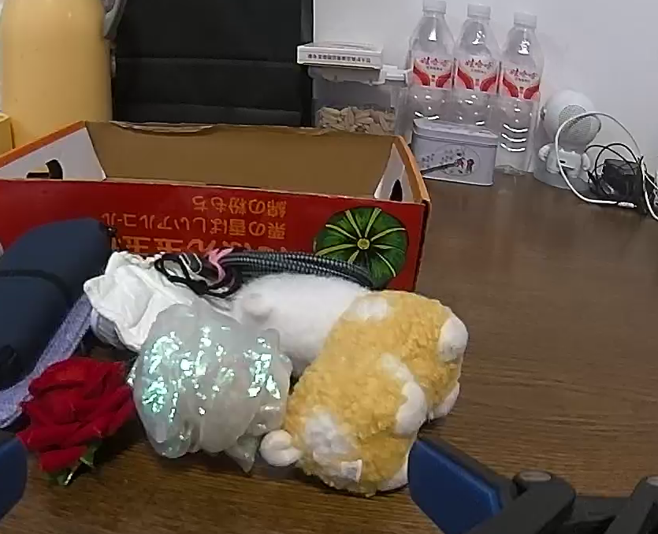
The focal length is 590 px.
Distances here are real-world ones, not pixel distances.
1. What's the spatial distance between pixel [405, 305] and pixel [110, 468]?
147 millimetres
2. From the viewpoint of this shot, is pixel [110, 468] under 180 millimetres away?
no
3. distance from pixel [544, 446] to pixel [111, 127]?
506 millimetres
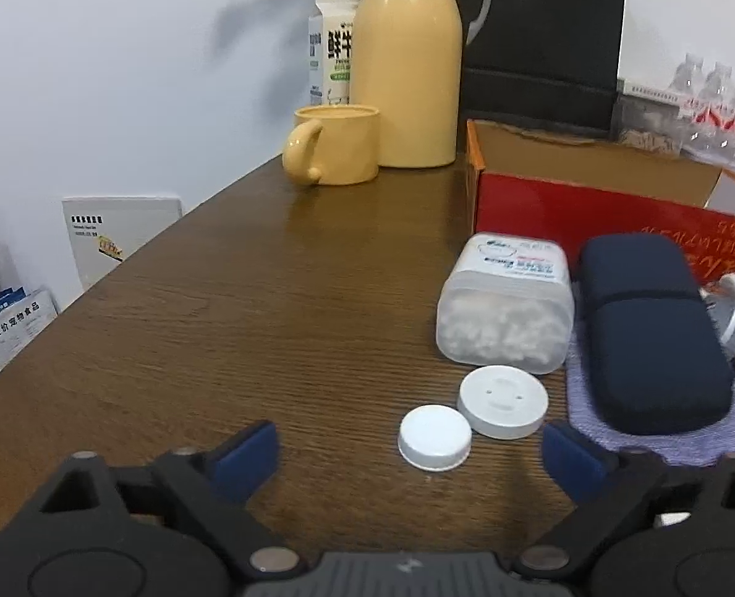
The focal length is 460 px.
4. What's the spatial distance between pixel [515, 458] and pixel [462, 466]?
24 millimetres
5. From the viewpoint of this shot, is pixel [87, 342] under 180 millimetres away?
no
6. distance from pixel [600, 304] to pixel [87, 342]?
298 millimetres
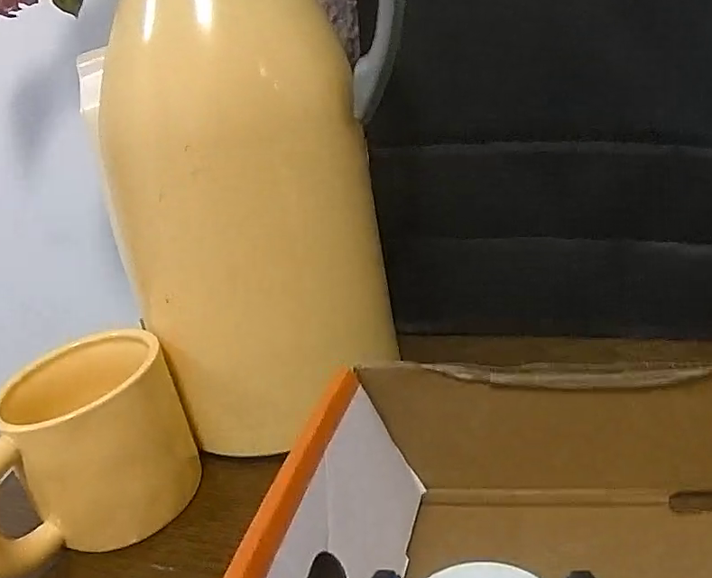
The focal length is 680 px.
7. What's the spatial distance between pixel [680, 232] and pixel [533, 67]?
135 millimetres
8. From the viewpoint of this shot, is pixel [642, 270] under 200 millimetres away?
no
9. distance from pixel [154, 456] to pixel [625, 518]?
220 millimetres
